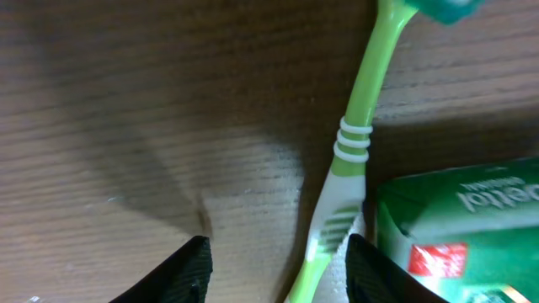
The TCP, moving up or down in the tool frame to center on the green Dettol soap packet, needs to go 3 cm up.
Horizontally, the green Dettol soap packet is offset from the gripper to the right.
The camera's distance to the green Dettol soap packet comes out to 7 cm.
